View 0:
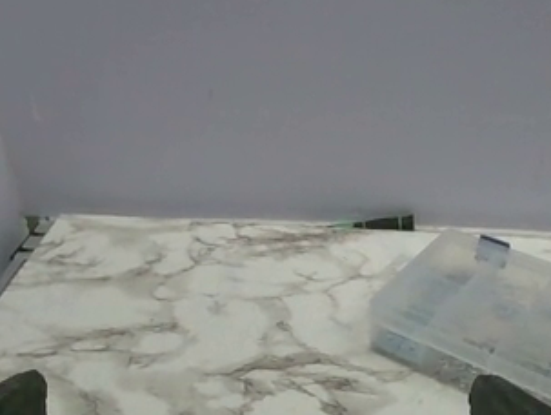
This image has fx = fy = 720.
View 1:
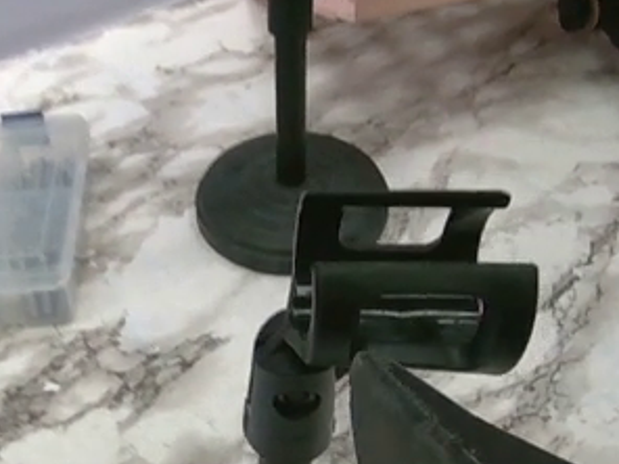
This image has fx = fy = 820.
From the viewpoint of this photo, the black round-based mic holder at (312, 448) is 22.1 cm away.
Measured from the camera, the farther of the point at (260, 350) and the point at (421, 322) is the point at (260, 350).
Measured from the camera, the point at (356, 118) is 55.5 cm away.
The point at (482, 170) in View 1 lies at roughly 51.5 cm from the camera.
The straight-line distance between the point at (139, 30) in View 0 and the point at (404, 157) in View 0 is 26.5 cm.
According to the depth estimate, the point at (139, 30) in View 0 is 65.4 cm from the camera.
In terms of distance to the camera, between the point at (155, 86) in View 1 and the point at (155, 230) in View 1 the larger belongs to the point at (155, 86) in View 1.
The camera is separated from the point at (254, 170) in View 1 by 48.1 cm.
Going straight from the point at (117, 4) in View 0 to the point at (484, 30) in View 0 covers 31.4 cm.
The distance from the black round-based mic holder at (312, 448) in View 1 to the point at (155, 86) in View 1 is 41.4 cm.
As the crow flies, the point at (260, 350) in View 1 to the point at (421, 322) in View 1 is 5.0 cm.
